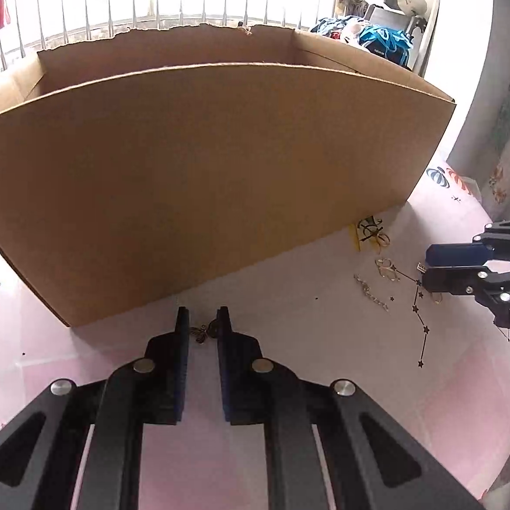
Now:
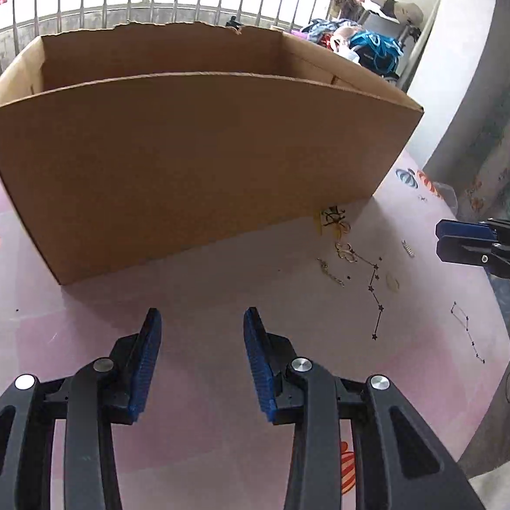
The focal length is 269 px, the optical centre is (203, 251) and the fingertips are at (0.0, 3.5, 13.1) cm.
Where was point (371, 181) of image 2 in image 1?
[406, 185]
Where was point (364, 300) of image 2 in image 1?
[409, 323]
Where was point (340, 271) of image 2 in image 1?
[382, 293]
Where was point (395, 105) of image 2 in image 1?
[425, 96]
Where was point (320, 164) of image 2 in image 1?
[349, 168]
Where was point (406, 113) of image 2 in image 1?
[438, 105]
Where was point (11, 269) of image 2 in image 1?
[16, 309]
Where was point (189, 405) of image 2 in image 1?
[214, 457]
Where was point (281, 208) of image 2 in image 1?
[314, 226]
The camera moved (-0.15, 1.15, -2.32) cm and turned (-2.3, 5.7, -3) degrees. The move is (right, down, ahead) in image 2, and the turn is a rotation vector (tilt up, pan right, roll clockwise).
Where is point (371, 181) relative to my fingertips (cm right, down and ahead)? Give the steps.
In image 1: (406, 185)
Lens distortion: too large to triangulate
Depth by eye ≈ 21.5 cm
Right of the camera ≈ 16.1 cm
Down from the camera ≈ -6.7 cm
From the fingertips = (right, down, depth) - fingertips = (16.1, -6.7, 21.5) - (0.0, 3.5, 13.1) = (16.1, -10.2, 8.4) cm
Between the fingers? no
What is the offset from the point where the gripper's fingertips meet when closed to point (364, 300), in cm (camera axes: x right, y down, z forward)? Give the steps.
In image 1: (409, 323)
Lens distortion: too large to triangulate
Depth by eye ≈ 16.9 cm
Right of the camera ≈ 11.8 cm
Down from the camera ≈ 3.6 cm
From the fingertips = (right, down, depth) - fingertips = (11.8, 3.6, 16.9) - (0.0, 3.5, 13.1) = (11.8, 0.1, 3.8) cm
Between the fingers? no
